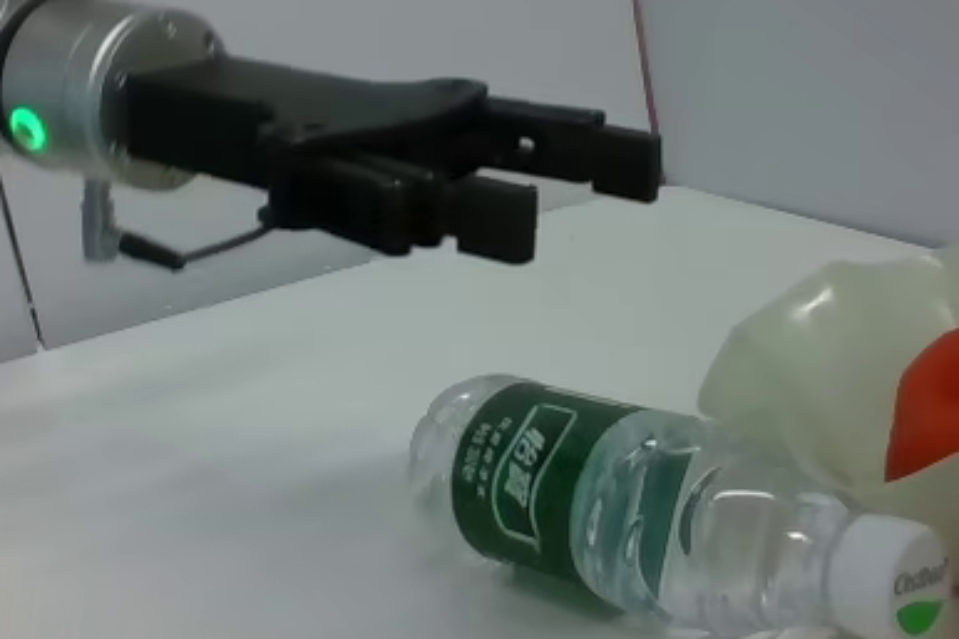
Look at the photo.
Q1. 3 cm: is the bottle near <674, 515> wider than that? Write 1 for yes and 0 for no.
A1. 1

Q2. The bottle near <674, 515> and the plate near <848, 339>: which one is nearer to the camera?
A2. the bottle

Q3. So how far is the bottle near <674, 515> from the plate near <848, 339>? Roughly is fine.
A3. approx. 15 cm

